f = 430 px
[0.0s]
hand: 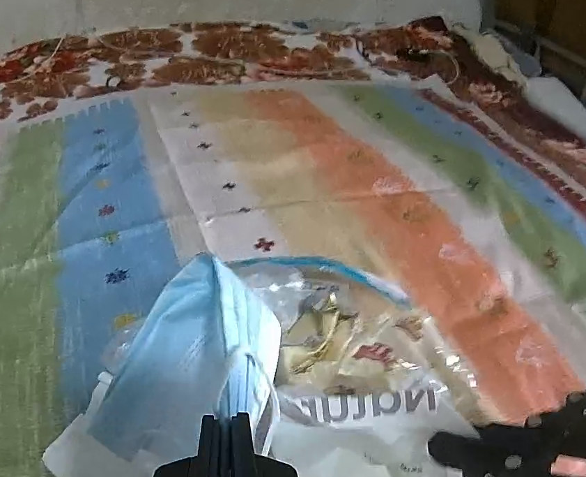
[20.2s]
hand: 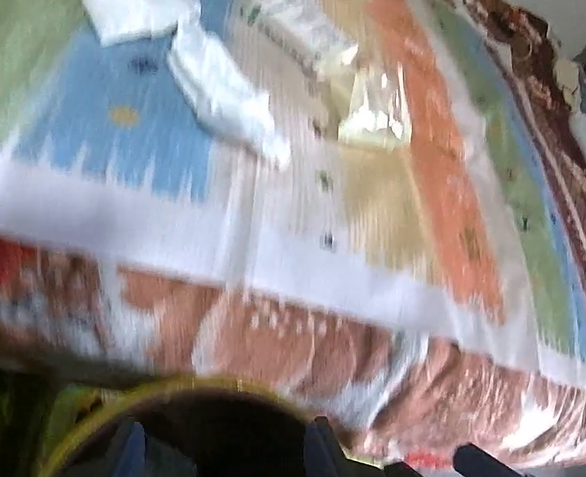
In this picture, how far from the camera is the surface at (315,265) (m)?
About 0.275 m
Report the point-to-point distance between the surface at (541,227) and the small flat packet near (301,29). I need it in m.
About 0.428 m
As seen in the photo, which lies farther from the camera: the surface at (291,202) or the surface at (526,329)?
The surface at (526,329)
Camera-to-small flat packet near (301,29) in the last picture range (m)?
About 0.387 m
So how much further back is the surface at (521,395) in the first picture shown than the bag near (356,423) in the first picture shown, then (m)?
About 0.121 m
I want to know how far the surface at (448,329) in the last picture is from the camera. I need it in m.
About 0.326 m
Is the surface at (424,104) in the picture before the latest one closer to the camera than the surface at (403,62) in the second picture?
No
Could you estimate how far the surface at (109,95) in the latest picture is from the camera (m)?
About 0.254 m
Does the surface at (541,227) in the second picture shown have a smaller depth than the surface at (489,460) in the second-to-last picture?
No
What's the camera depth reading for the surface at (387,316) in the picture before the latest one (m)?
About 0.285 m
